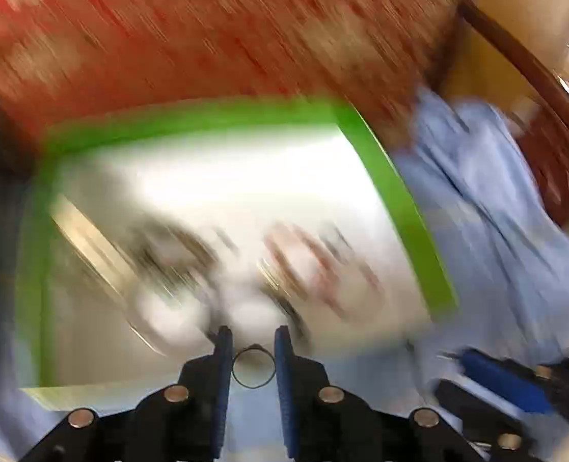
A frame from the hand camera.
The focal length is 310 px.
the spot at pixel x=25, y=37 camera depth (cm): 13.4
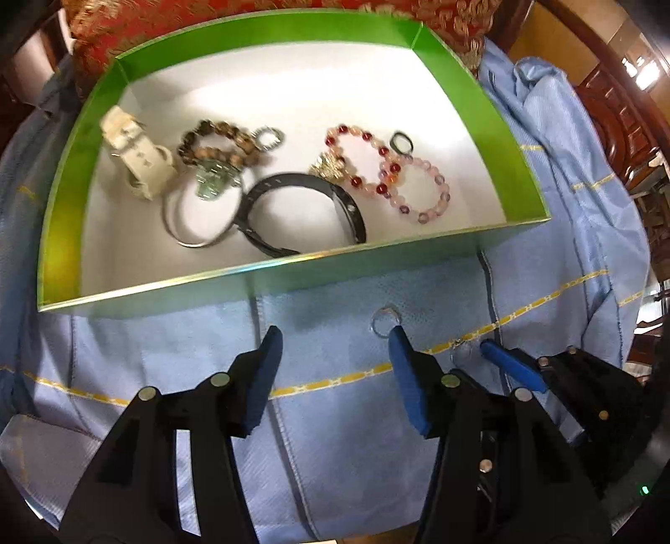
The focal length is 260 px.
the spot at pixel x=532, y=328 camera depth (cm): 16.2
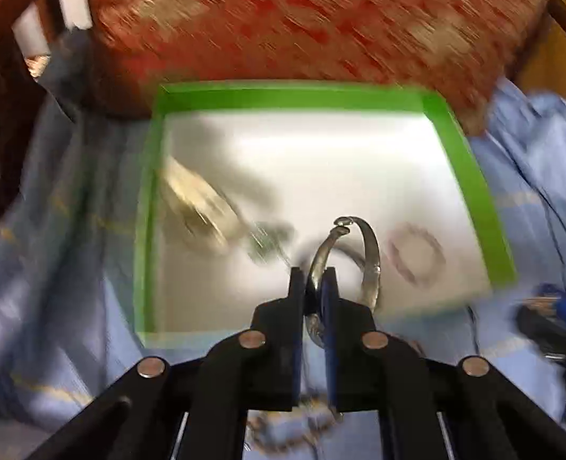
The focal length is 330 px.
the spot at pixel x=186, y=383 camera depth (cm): 7.3
